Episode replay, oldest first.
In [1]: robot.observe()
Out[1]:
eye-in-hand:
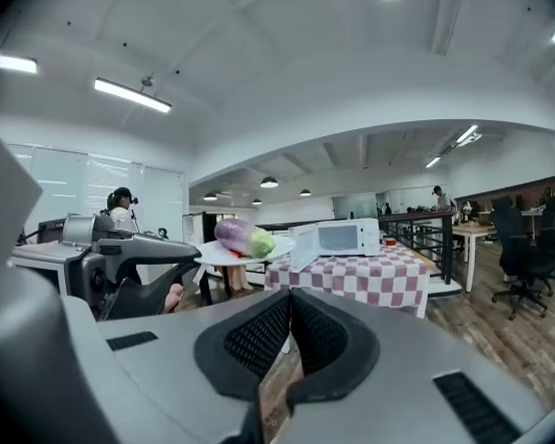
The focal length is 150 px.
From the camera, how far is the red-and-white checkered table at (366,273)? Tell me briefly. 0.70 m or so.
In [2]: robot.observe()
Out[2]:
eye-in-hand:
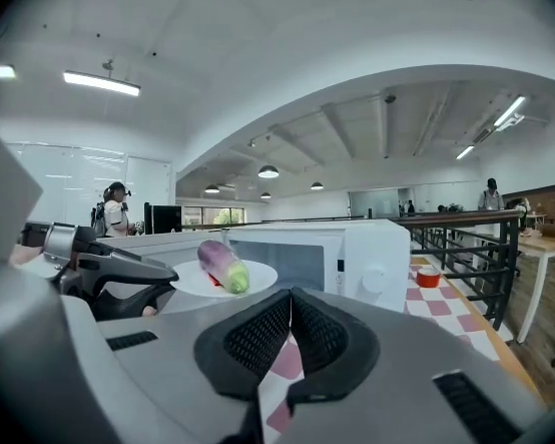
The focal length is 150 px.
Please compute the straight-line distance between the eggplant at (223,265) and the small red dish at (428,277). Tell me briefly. The distance is about 0.63 m.
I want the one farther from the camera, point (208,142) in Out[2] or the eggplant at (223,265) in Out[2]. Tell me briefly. I'd go with point (208,142) in Out[2].
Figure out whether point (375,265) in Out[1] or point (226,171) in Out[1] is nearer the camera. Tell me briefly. Point (375,265) in Out[1], by the look of it.
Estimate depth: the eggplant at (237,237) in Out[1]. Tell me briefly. Roughly 0.19 m from the viewpoint.
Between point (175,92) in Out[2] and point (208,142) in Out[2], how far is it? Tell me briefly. They're about 1.58 m apart.
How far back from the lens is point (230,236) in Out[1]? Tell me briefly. It's 0.21 m away.
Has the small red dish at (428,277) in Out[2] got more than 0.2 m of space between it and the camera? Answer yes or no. yes
